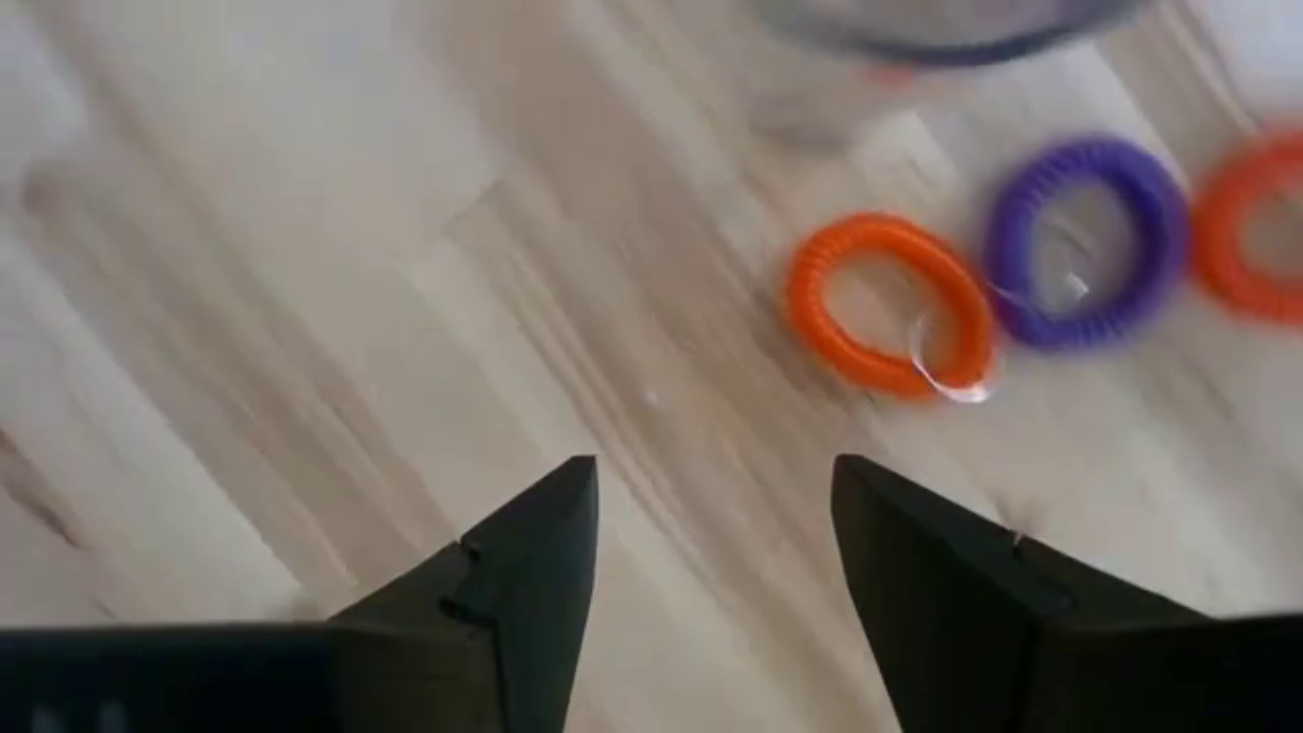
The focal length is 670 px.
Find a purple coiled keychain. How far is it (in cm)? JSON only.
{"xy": [1102, 159], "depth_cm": 16.5}
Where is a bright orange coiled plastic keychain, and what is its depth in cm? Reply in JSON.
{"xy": [862, 235], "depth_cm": 17.0}
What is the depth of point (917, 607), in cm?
8.0
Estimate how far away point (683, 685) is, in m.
0.194
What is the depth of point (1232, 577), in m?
0.178
